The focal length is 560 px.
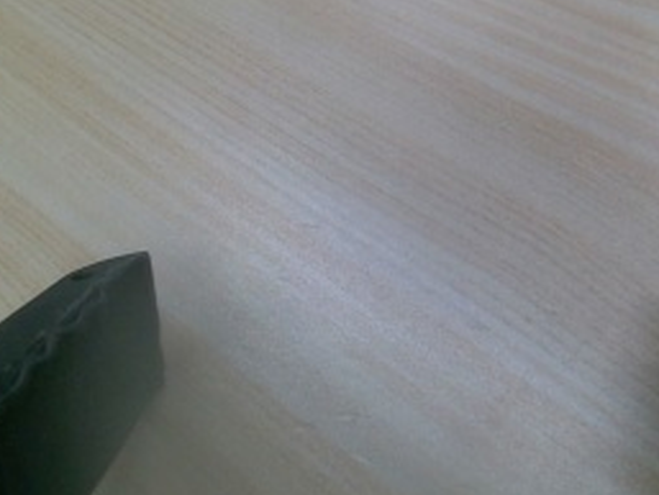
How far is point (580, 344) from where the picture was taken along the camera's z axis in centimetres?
9.9

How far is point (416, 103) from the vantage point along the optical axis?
4.91 inches

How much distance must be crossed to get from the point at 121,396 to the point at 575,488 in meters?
0.07

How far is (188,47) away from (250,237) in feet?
0.18

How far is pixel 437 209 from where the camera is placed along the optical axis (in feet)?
0.37

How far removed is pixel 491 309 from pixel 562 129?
0.05 meters

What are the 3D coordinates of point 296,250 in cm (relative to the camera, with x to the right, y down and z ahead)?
(-0.6, 0.1, 11.2)

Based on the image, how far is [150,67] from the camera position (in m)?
0.14

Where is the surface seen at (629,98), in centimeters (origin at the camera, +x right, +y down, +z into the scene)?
(6.9, -3.4, 12.1)

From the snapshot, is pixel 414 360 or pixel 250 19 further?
pixel 250 19

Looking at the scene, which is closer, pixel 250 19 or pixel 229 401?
pixel 229 401

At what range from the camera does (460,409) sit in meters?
0.10

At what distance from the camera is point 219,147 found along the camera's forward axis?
0.405 ft

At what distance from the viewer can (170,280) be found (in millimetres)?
111

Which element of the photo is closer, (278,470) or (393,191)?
(278,470)

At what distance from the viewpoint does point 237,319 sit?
0.11 m

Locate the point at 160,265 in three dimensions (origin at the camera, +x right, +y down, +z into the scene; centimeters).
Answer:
(-3.3, 0.4, 11.3)

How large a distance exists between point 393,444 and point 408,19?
0.328 feet

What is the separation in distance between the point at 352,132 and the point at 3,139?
0.08 meters

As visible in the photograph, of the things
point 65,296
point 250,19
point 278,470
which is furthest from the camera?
point 250,19

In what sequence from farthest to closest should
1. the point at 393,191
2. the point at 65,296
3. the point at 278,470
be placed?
the point at 393,191 > the point at 278,470 > the point at 65,296

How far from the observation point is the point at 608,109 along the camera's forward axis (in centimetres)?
12.1

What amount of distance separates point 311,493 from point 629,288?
6.9cm
